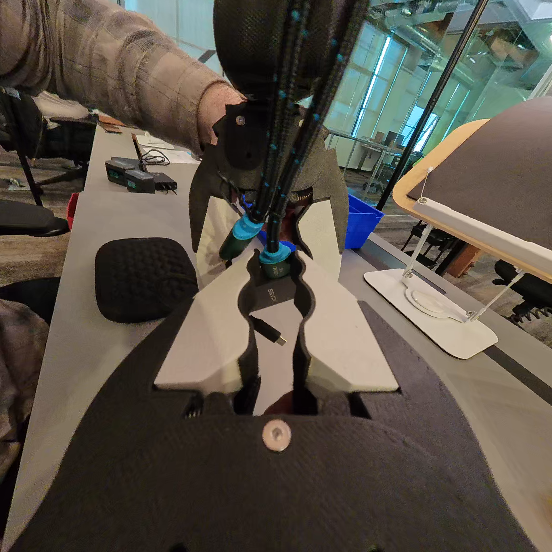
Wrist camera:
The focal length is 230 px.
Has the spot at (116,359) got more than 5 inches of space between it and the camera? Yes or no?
Yes
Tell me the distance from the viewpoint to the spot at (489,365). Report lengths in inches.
Approx. 15 inches
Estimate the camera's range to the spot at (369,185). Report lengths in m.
Approx. 3.64 meters
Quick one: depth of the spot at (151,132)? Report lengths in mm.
Approx. 247 millimeters
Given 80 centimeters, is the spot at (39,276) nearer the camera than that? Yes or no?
No
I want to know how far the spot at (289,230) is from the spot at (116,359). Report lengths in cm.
Approx. 22 centimeters
